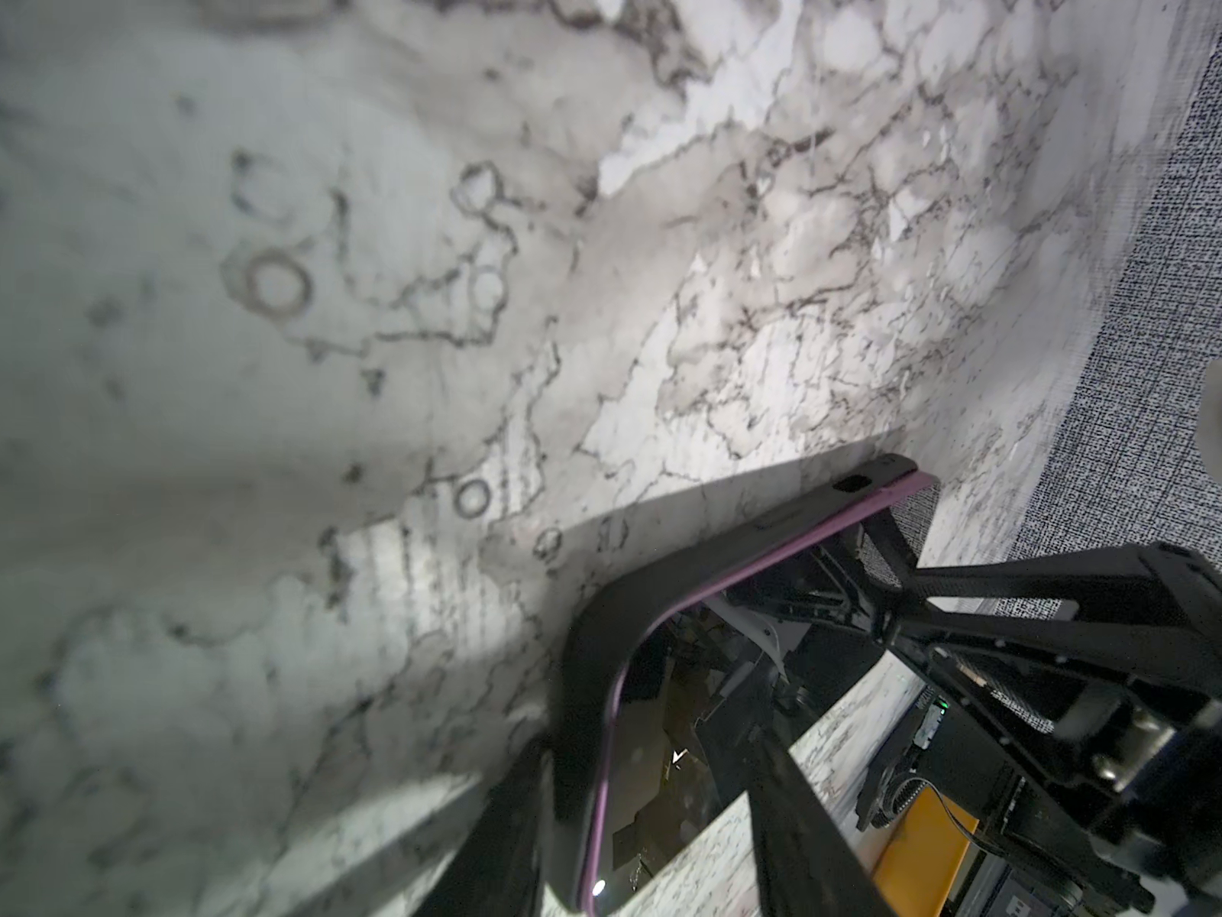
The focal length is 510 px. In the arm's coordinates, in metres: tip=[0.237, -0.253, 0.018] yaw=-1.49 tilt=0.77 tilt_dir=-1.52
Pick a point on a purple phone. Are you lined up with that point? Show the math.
Purple phone: at (725, 641)
Going straight down, the gripper lands at: (630, 755)
Gap right in the image ≈ 0.030 m
Gap up in the image ≈ 0.005 m
Image right, in the arm's axes = (cos(yaw), sin(yaw)) = (cos(-1.49), sin(-1.49)) = (0.081, -0.997)
Image up, in the arm's axes = (-sin(yaw), cos(yaw)) = (0.997, 0.081)
Move = gap right × image right + gap up × image up = 0.030 × (0.081, -0.997) + 0.005 × (0.997, 0.081) = (0.007, -0.030) m
New position = tip + move = (0.237, -0.253) + (0.007, -0.030) = (0.244, -0.283) m
Distance to move = √(0.007² + (-0.030)²) = 0.031 m
Lined up (within 0.02 m)? 0.031 ≥ 0.02, so no
